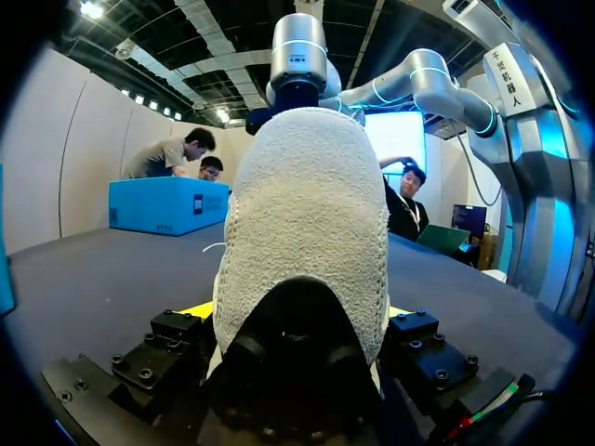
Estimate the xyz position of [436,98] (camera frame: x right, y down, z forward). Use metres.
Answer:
(0.341, -0.314, 0.305)

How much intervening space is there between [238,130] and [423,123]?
7.675 feet

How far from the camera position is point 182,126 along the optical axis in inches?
80.76

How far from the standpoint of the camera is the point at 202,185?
50.9cm

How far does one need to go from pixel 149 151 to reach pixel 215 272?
1.263 m

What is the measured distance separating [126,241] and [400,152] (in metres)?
1.984

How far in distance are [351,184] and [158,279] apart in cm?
23.0

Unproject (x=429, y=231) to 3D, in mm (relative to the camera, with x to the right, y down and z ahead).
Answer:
(668, 22, 825)

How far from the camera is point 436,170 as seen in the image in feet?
6.560

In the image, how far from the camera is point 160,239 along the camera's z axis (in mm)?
358

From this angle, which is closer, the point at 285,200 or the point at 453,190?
the point at 285,200

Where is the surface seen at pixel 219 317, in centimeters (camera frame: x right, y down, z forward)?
(-2.7, 3.2, 6.1)

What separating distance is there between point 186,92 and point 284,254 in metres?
5.579

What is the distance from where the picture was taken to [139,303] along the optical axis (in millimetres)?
128

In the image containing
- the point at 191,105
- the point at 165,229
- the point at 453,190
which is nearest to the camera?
the point at 165,229

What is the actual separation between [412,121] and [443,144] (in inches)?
41.54

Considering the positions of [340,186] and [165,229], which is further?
[165,229]

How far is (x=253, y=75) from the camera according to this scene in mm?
3397

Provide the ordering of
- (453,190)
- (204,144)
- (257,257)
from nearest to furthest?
1. (257,257)
2. (204,144)
3. (453,190)

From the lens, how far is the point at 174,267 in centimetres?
23.0

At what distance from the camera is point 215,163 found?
1.470 meters

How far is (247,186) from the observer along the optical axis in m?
0.068

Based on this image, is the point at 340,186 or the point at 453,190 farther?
the point at 453,190
